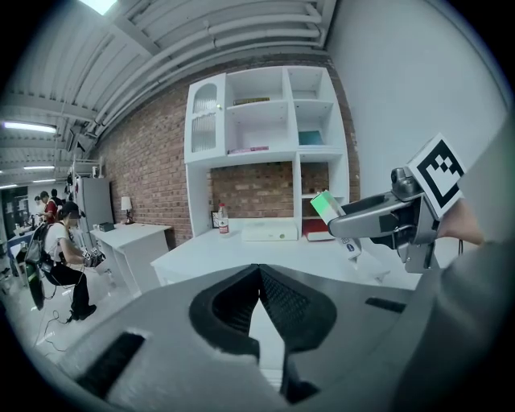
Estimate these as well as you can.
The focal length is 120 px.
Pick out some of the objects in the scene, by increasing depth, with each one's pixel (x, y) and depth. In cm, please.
- white shelf cabinet: [290, 113], 60.9 cm
- red book: [315, 229], 65.0 cm
- plastic bottle: [223, 217], 74.3 cm
- teal book: [305, 138], 78.8 cm

